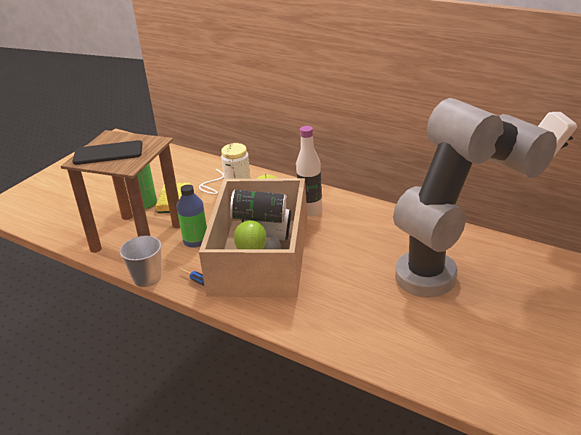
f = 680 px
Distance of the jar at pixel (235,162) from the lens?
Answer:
approximately 1.77 m
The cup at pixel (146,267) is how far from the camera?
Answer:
approximately 1.49 m
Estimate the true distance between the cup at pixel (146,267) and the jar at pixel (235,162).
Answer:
approximately 0.42 m
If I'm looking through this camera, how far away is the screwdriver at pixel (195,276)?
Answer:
approximately 1.51 m
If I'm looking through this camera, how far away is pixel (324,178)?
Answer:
approximately 2.09 m
